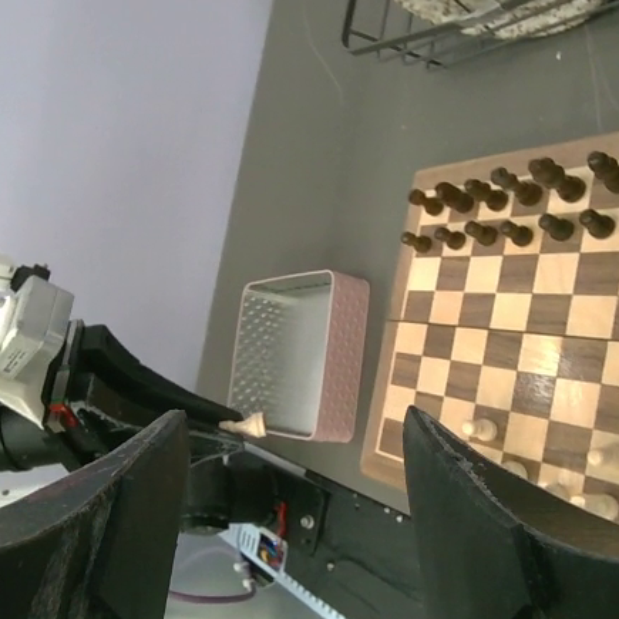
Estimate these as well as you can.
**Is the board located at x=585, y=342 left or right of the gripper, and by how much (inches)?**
7.3 right

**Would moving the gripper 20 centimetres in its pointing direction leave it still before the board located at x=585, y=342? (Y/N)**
N.

